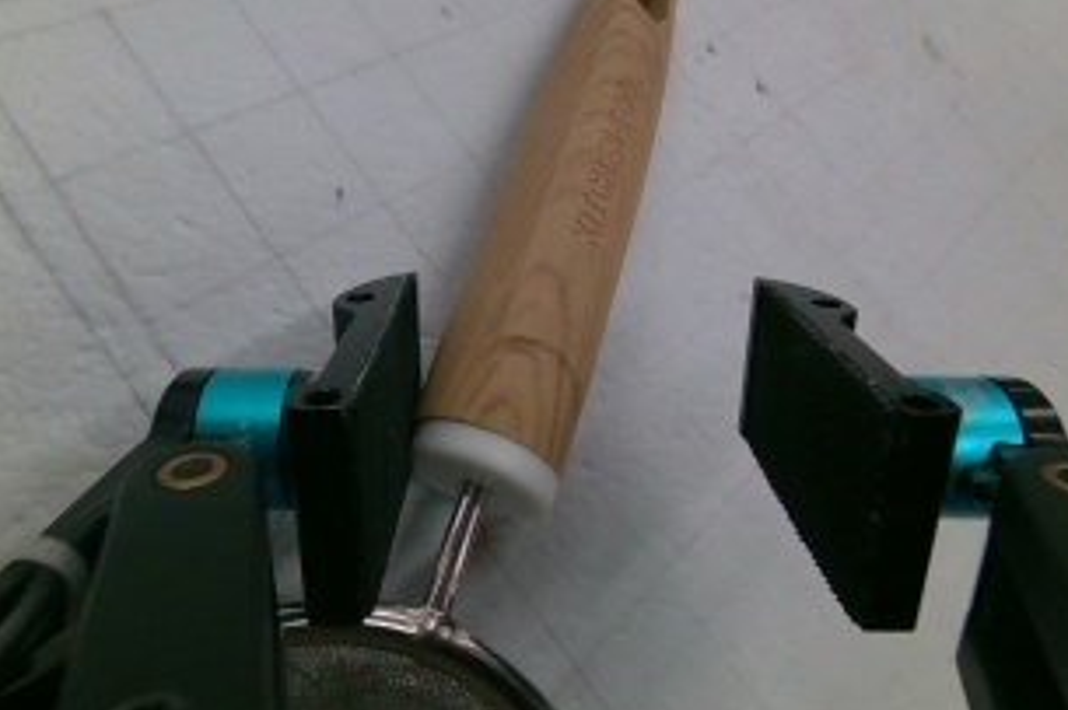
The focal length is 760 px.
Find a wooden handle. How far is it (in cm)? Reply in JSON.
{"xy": [519, 348], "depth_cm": 10.1}
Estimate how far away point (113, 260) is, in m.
0.102
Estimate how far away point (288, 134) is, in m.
0.120
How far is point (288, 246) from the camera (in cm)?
11.2
